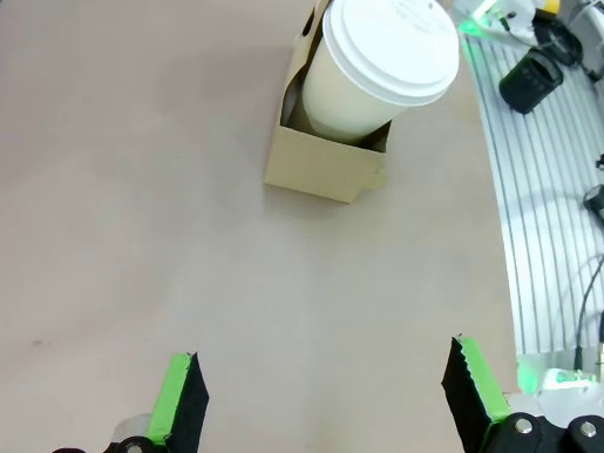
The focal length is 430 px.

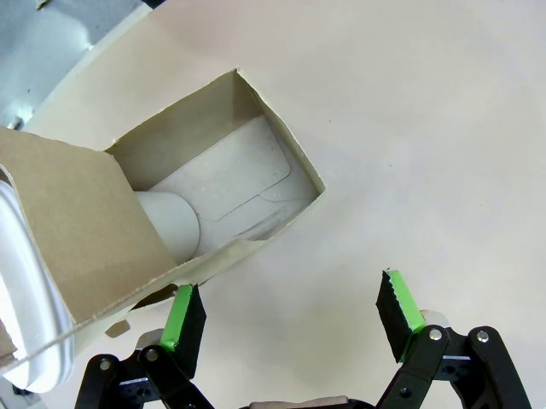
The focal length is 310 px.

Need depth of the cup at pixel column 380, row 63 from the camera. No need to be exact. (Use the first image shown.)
Around 23cm.
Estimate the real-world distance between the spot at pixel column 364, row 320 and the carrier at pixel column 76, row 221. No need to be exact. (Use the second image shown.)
Around 21cm.
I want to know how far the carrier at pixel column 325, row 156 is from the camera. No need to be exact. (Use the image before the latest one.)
Around 33cm.
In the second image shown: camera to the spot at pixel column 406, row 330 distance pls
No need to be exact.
Around 10cm.
